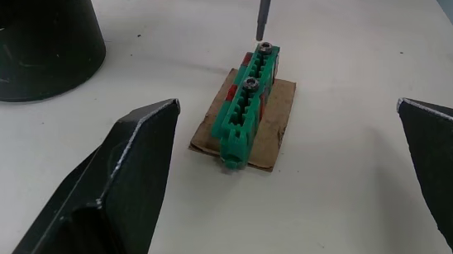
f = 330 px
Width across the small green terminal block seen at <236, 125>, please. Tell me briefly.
Looks like 0.013 metres.
